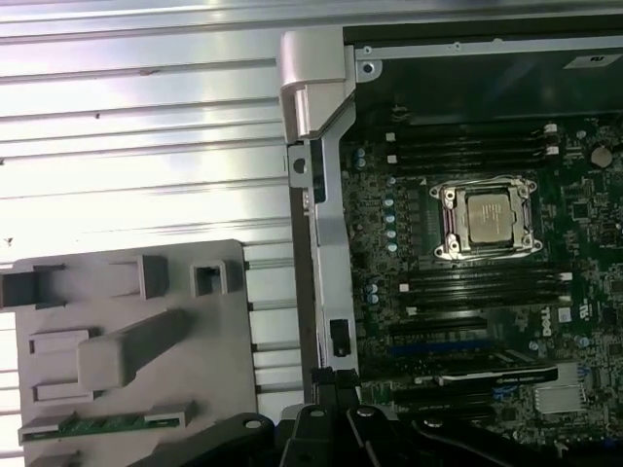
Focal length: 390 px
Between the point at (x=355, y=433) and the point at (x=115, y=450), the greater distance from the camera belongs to the point at (x=115, y=450).
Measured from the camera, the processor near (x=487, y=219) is 13.9 inches away.
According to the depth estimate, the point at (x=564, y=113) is 14.1 inches from the camera.
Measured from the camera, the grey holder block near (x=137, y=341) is 9.9 inches away.
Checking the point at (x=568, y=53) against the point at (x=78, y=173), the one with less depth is the point at (x=568, y=53).
